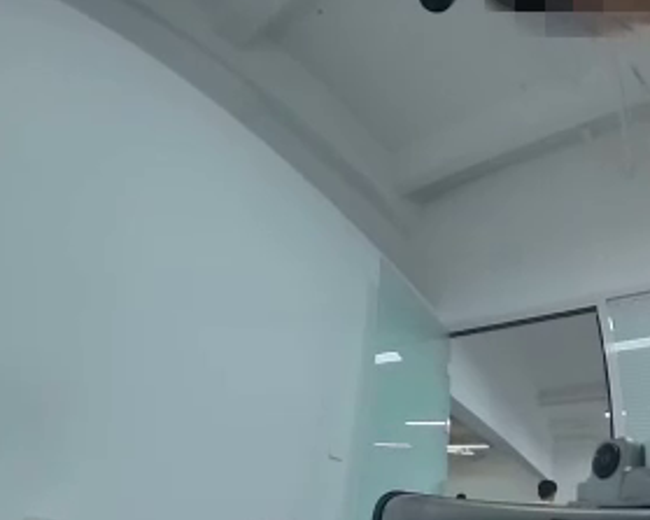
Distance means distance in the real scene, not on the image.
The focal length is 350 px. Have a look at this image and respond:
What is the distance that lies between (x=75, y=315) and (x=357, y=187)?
1.849 m

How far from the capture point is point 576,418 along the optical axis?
382.3cm

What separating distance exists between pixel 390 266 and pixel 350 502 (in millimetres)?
1156

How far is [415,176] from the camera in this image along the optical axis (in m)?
2.497

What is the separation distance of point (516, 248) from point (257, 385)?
1.823 m

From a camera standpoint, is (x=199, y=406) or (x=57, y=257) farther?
(x=199, y=406)

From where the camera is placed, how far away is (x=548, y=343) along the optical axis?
3301 millimetres

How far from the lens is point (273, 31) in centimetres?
190.9

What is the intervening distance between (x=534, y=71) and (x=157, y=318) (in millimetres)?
2386

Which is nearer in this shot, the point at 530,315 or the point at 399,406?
the point at 399,406

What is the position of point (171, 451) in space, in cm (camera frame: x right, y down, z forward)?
(-38.7, 47.6, 74.0)

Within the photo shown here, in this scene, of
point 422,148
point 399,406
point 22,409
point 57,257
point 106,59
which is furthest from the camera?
point 422,148

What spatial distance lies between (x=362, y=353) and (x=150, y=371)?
3.100ft

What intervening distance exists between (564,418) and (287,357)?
4.599 metres

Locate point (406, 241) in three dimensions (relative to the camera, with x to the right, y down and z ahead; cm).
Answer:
(58.0, -14.1, 256.6)

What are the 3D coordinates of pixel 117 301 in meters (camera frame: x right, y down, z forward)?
(-0.511, 0.086, 0.775)

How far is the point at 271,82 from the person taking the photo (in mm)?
1878

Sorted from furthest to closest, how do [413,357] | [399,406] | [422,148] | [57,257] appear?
[422,148] > [413,357] > [399,406] > [57,257]

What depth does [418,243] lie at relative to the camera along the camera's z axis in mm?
2646

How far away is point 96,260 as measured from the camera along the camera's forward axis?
768 mm

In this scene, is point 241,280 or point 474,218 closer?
point 241,280

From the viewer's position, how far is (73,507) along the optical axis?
511 mm

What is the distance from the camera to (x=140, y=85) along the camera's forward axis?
1.075m
